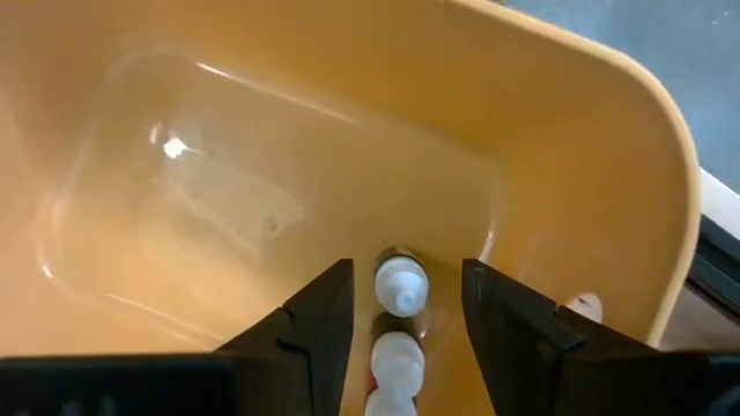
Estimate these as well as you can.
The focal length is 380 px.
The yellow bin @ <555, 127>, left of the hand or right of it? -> right
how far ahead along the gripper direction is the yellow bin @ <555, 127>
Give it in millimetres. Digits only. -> 15
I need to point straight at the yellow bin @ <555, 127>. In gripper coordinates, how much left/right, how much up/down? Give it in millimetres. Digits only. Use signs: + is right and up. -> [42, 40]
